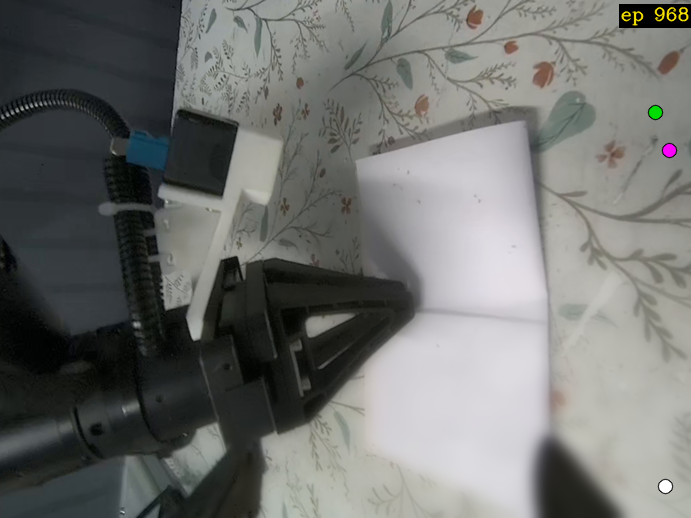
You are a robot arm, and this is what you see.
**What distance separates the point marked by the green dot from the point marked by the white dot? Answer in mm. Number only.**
131

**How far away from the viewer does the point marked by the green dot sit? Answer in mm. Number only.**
154

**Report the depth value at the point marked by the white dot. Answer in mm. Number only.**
157

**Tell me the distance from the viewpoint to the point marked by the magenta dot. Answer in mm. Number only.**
151

